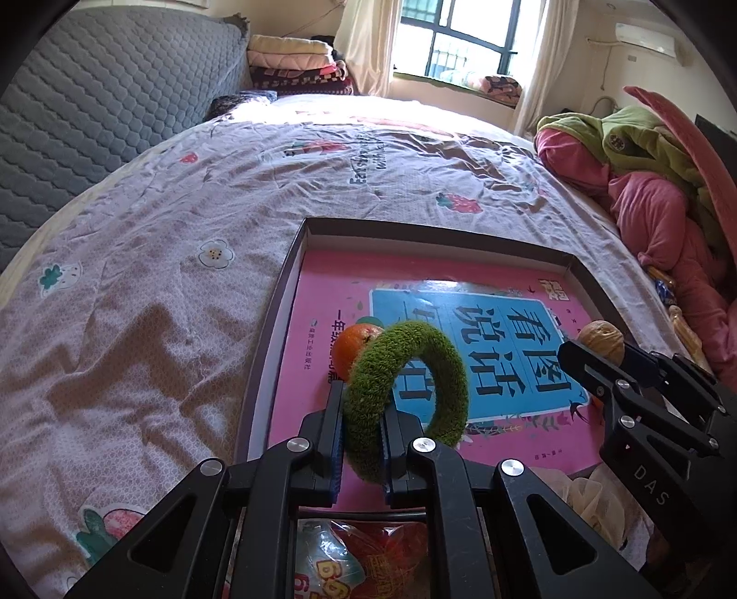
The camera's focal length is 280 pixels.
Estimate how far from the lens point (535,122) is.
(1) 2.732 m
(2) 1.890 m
2
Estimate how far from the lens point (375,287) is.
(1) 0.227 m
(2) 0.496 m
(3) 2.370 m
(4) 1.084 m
1
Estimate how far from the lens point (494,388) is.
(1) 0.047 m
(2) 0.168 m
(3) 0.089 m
2
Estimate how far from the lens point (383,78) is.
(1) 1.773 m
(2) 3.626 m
1
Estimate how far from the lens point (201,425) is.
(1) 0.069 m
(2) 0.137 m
2
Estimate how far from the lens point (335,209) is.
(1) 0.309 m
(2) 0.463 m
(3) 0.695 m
1
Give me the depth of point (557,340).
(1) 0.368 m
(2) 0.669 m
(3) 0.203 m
3
